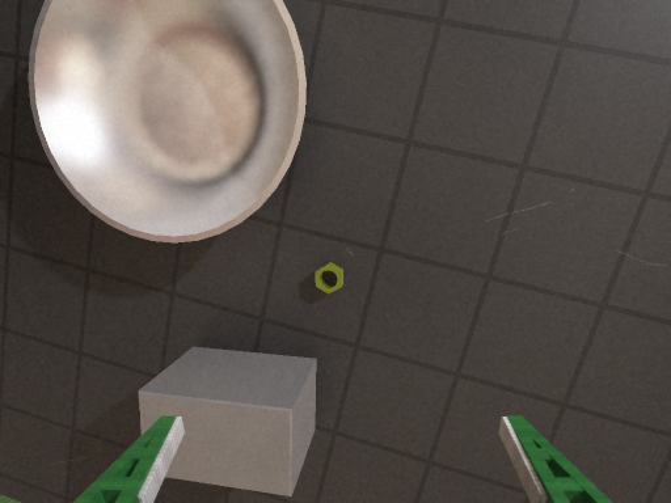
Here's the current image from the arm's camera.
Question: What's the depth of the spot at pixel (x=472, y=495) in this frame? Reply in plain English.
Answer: The spot at pixel (x=472, y=495) is at a depth of 8.2 in.

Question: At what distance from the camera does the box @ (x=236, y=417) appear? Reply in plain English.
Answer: From where the picture was taken, the box @ (x=236, y=417) is about 6.5 in away.

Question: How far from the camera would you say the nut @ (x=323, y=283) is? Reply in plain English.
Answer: Seen from the camera, the nut @ (x=323, y=283) lies at a depth of 7.8 in.

